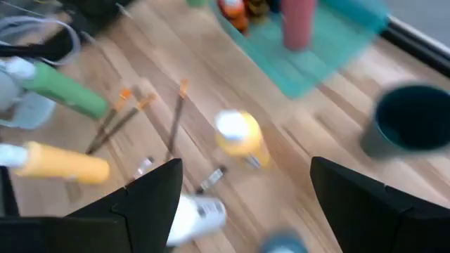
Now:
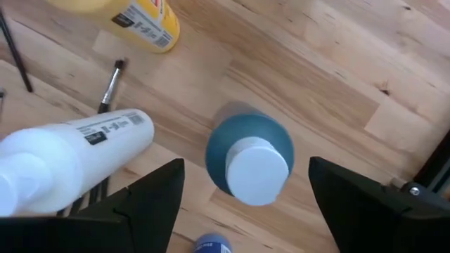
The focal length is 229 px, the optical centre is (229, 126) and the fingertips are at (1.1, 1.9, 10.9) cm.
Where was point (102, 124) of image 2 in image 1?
[205, 204]
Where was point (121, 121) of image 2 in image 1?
[212, 206]
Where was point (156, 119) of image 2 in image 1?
[230, 215]
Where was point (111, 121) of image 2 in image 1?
[208, 205]
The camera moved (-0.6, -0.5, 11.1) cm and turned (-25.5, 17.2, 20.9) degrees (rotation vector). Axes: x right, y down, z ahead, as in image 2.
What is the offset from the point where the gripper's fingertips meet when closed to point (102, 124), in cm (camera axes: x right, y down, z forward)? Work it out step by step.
Same point in image 1: (205, 204)
Lens distortion: small
Without the rotation = (205, 204) rotated by (25.5, -17.2, -20.9) degrees = (147, 118)
Disparity in x = 147 - 102 = 45 px
Pixels from centre = 147 - 229 = -82 px
Depth = (focal length · move right - pixels from centre · move ahead) / disparity = (229 · (-0.6) - (-82) · 11.1) / 45 = (-137.4 - (-910.2)) / 45 = 772.8 / 45 = 17.2 cm
Right of the camera ≈ -9.7 cm
Down from the camera ≈ -0.2 cm
From the fingertips = (right, down, depth) - fingertips = (-9.7, -0.2, 17.2) - (1.1, 1.9, 10.9) = (-10.8, -2.1, 6.3) cm
Is that point where the fingertips would close? no
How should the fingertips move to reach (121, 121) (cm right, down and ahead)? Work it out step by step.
Same point in image 1: (212, 206)
Lens distortion: small
Without the rotation = (212, 206) rotated by (25.5, -17.2, -20.9) degrees = (155, 117)
Disparity in x = 155 - 121 = 34 px
Pixels from centre = 155 - 229 = -74 px
Depth = (focal length · move right - pixels from centre · move ahead) / disparity = (229 · (-0.6) - (-74) · 11.1) / 34 = (-137.4 - (-821.4)) / 34 = 684 / 34 = 20.1 cm
Right of the camera = (x - centre x) · depth / focal length = (121 - 229) · 20.1 / 229 = -9.5 cm
Down from the camera = (y - centre y) · depth / focal length = (121 - 126) · 20.1 / 229 = -0.4 cm
From the fingertips = (right, down, depth) - fingertips = (-9.5, -0.4, 20.1) - (1.1, 1.9, 10.9) = (-10.6, -2.3, 9.2) cm
Is that point where the fingertips would close? no
